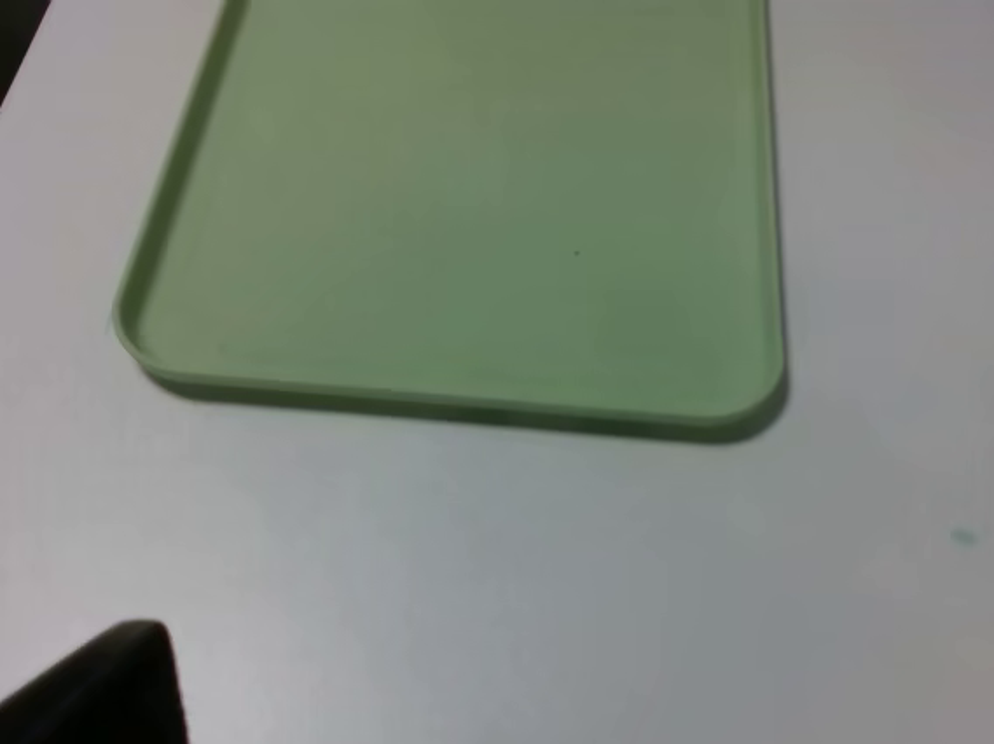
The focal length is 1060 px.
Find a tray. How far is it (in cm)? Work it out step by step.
Pixel: (432, 208)
Endpoints: (147, 219), (776, 219)
Apparent span = 776 - 147 = 629 px
Actual span ≈ 27.3 cm
Distance from the camera = focal length × actual span / apparent span = 1060 × 27.3 / 629 = 46.0 cm
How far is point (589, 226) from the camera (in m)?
0.475
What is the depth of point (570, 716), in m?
0.362
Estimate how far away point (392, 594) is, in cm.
38.2
